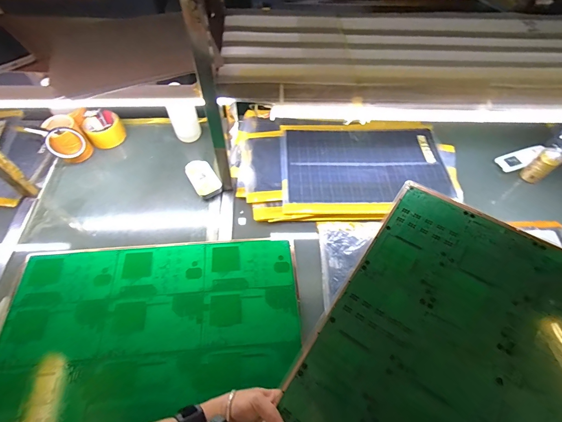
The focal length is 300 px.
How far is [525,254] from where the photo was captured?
51.7 centimetres

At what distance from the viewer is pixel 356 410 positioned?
43.1 cm

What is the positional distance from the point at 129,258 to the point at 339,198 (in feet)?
1.711

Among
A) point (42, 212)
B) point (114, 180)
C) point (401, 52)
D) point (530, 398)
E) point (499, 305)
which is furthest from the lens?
point (114, 180)

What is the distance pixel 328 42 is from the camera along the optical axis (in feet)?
2.154

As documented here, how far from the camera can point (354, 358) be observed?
0.460 meters

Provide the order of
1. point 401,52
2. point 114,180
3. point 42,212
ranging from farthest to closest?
1. point 114,180
2. point 42,212
3. point 401,52

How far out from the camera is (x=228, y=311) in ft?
2.084

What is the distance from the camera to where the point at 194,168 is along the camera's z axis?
778 mm

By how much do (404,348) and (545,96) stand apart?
0.587 metres

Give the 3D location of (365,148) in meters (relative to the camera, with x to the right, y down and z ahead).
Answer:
(0.246, -0.181, 0.877)

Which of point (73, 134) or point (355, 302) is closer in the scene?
point (355, 302)

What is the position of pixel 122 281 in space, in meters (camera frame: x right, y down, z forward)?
(-0.340, 0.151, 0.648)

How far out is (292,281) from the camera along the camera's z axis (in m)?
0.676

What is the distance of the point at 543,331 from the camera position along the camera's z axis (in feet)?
1.502

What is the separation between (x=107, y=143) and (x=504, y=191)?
118.4cm

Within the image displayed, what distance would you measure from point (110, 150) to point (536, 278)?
98.9cm

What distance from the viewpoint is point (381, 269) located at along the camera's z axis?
1.710ft

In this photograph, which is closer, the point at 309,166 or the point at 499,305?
the point at 499,305

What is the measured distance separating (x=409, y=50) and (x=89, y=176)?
2.722 feet

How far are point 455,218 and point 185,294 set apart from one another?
561 millimetres

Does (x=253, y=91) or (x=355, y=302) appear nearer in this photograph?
(x=355, y=302)

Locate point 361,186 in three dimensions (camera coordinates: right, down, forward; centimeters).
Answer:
(21.6, -6.5, 80.7)
